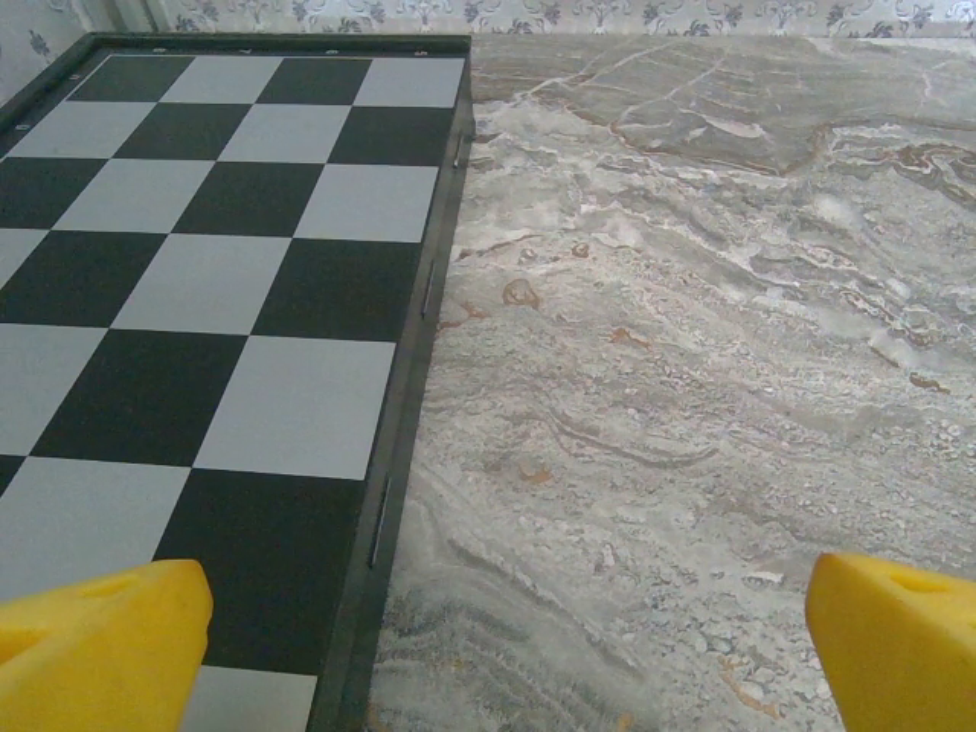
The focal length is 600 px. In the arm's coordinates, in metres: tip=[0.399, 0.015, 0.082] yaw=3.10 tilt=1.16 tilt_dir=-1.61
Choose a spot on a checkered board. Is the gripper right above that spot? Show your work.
Checkered board: at (215, 212)
Going straight down, the gripper lands at: (505, 691)
Offset right in the picture ~ -0.093 m
Offset up in the picture ~ 0.129 m
Picture right, in the arm's axes = (cos(yaw), sin(yaw)) = (cos(3.10), sin(3.10)) = (-0.999, 0.042)
Picture up, in the arm's axes = (-sin(yaw), cos(yaw)) = (-0.042, -0.999)
Move = offset right * picture right + offset up * picture up = -0.093 * (-0.999, 0.042) + 0.129 * (-0.042, -0.999) = (0.087, -0.133) m
New position = tip + move = (0.399, 0.015) + (0.087, -0.133) = (0.486, -0.118) m
Distance to move = sqrt(0.087**2 + (-0.133)**2) = 0.159 m
Lined up (within 0.02 m)? 0.159 >= 0.02, so no
